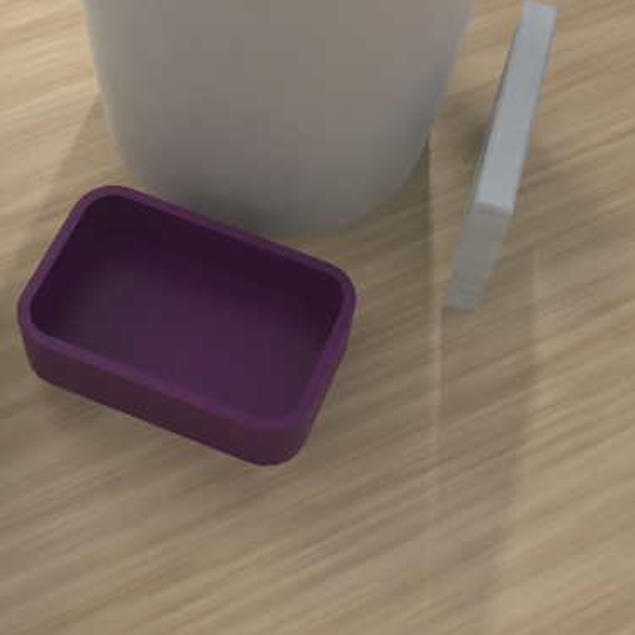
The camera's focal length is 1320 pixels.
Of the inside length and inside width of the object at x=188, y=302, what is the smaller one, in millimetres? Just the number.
38

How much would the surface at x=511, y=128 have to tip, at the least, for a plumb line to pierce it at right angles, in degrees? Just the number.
0

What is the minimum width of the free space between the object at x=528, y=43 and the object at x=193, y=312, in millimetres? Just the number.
23

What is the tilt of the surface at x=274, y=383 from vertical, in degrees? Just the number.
90

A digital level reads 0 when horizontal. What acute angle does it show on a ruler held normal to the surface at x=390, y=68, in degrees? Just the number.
3

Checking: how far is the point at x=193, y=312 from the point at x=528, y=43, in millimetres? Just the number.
96

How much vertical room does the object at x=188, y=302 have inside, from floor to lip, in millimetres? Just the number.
16

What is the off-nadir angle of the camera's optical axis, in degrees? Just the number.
29

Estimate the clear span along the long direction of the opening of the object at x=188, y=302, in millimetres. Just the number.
61

